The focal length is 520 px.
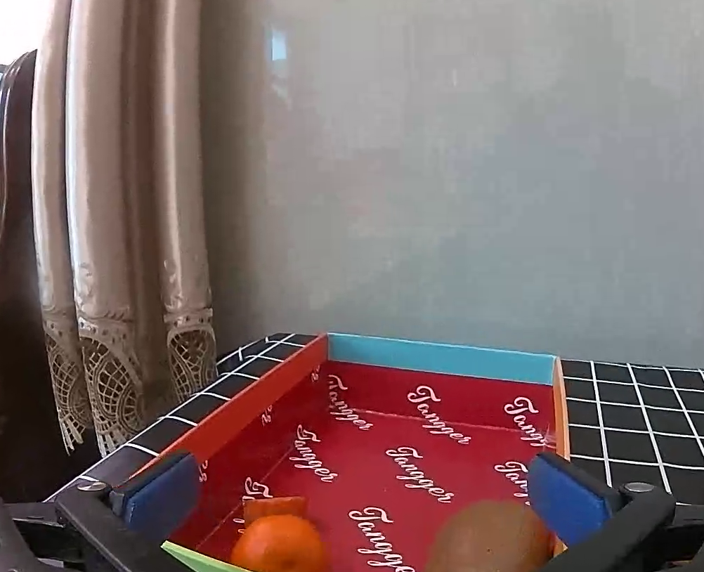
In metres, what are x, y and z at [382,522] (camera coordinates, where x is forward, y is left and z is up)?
(0.253, -0.016, -0.123)

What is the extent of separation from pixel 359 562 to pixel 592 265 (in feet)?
1.333

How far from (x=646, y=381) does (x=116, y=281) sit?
554 mm

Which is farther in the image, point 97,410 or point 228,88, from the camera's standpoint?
point 228,88

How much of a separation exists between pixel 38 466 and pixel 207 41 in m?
0.611

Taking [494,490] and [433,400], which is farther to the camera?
[433,400]

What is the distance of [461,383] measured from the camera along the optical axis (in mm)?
357

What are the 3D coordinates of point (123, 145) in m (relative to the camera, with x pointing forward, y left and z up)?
(0.532, 0.255, 0.160)

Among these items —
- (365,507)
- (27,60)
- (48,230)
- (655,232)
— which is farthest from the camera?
(27,60)

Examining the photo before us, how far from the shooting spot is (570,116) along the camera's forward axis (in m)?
0.487

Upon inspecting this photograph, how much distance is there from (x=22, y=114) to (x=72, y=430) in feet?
1.381

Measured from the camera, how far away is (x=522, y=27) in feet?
1.592

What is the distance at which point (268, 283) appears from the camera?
2.092 feet

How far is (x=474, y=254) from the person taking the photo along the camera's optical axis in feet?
1.796

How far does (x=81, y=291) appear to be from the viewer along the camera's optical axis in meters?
0.517

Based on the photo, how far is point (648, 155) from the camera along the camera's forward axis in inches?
18.34

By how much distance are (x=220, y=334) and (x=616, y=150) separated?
0.528 m

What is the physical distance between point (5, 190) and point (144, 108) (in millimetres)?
234

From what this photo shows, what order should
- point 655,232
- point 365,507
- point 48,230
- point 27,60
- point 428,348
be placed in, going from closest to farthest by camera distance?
1. point 365,507
2. point 428,348
3. point 655,232
4. point 48,230
5. point 27,60

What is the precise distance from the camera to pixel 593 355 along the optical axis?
1.698 ft

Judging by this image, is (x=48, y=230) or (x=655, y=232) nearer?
(x=655, y=232)

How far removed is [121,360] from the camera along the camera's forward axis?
0.542m

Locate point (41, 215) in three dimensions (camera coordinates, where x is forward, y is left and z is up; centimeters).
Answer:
(51.2, 35.0, 8.6)
